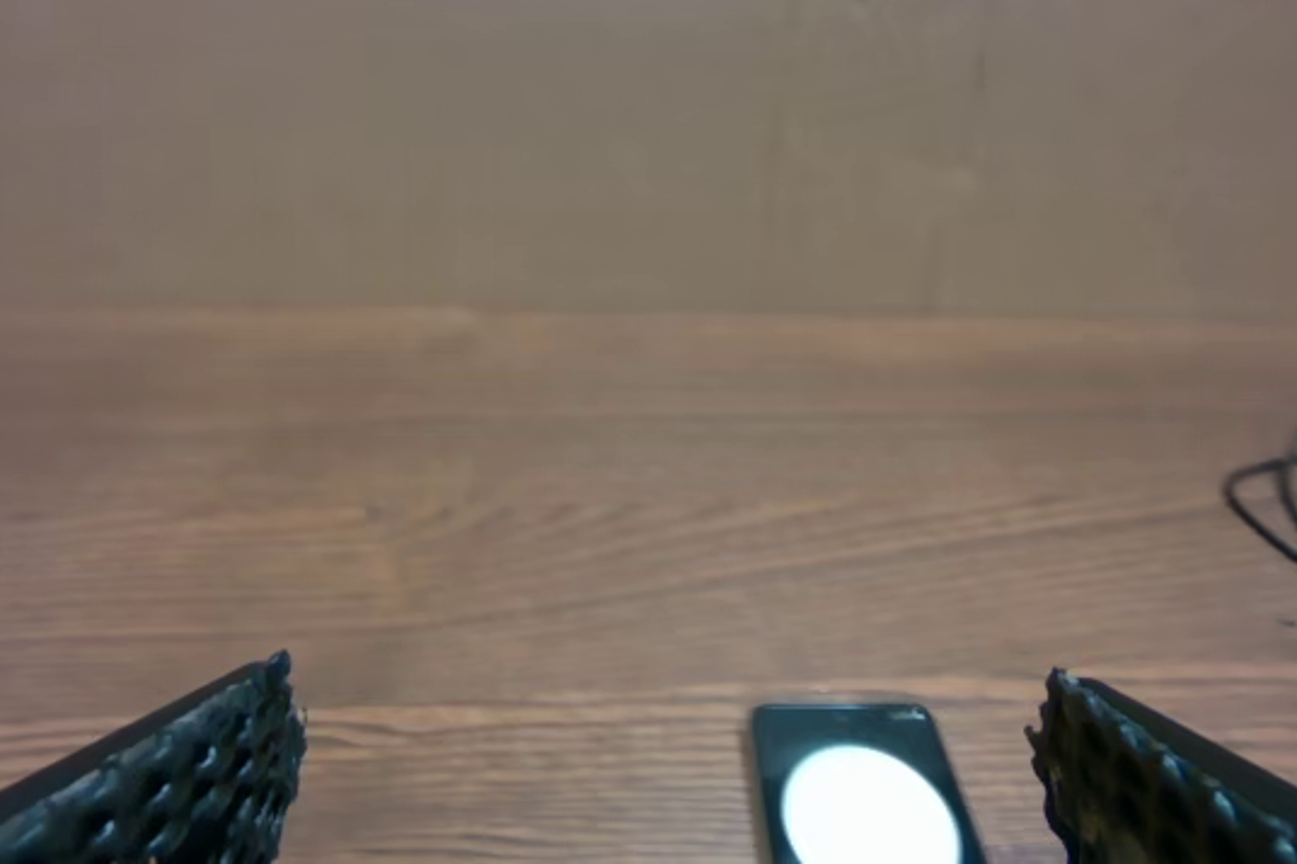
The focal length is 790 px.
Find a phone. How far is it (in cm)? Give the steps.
Pixel: (855, 775)
Edges: (758, 784), (954, 784)
Size in the image = 954 − 758 = 196 px
True size ≈ 6.9 cm
Distance from the camera = focal length × true size / size in the image = 790 × 6.9 / 196 = 27.8 cm
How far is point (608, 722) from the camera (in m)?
0.291
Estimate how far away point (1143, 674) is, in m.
0.327
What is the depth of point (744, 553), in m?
0.378
